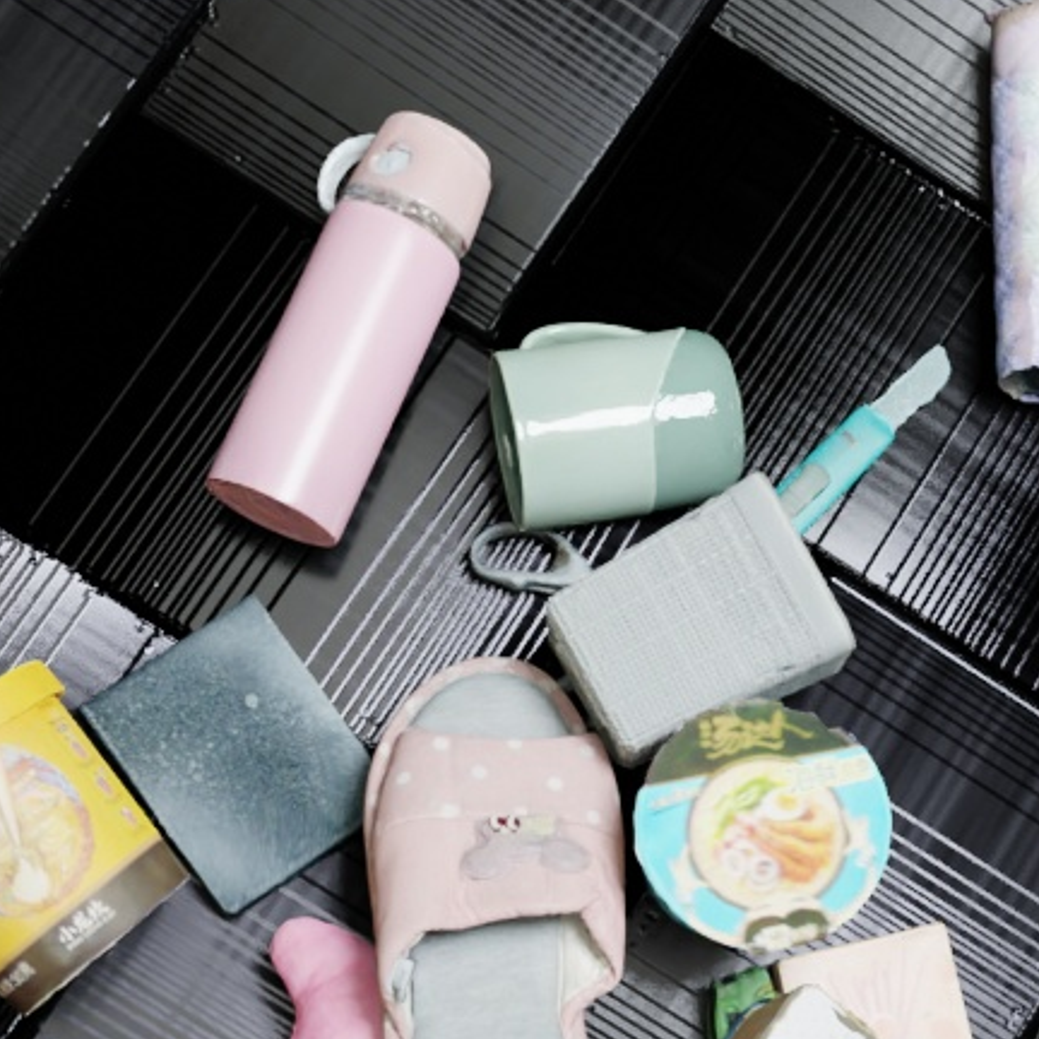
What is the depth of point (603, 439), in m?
0.994
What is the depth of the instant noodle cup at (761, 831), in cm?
99.6
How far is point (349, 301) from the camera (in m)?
0.991
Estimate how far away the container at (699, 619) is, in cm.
99.9
